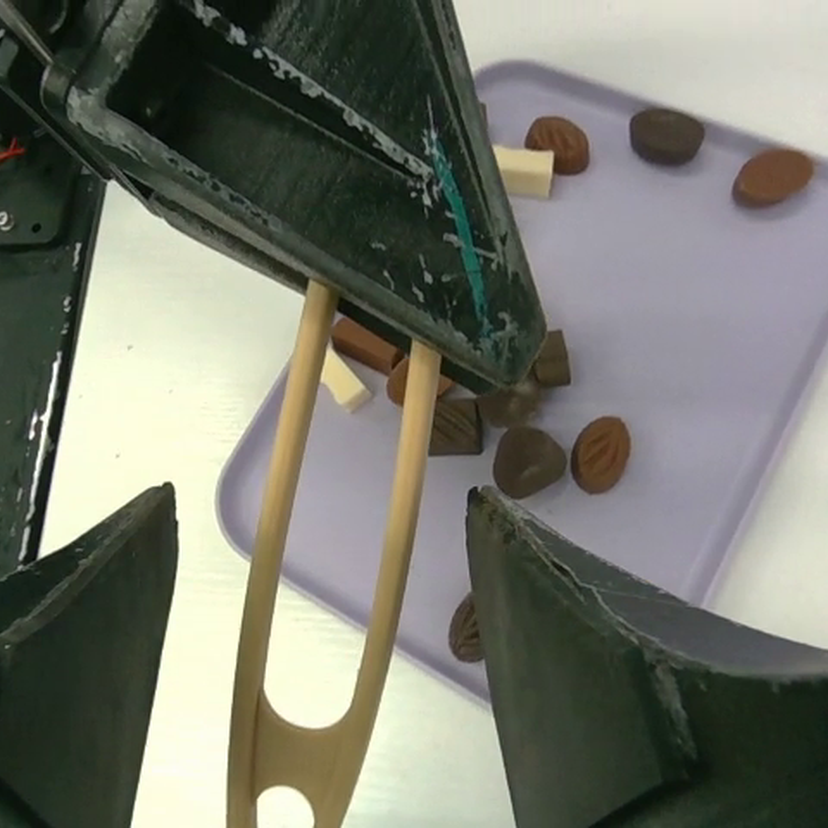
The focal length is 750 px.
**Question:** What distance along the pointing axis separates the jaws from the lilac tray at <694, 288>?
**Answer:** 19.5 centimeters

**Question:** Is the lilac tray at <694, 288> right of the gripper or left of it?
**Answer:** Right

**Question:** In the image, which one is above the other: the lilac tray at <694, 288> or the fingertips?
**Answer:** The lilac tray at <694, 288>

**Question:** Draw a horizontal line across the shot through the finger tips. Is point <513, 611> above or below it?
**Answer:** Below

